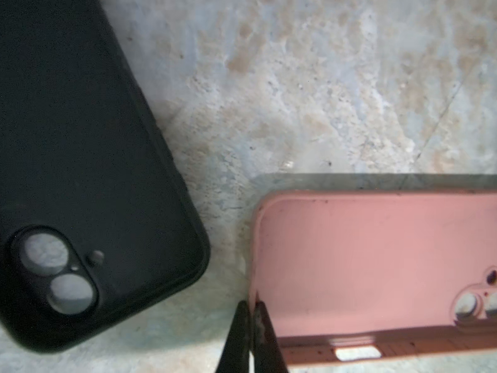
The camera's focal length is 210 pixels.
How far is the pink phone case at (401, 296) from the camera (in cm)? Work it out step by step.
Real size: about 7.6 cm
Opposite edges: (401, 192), (401, 356)
Size in the image = 356 - 192 = 164 px
Distance from the camera = focal length * real size / size in the image = 210 * 7.6 / 164 = 9.7 cm
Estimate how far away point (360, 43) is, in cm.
8.3
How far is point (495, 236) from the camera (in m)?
0.104
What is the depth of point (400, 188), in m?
0.096
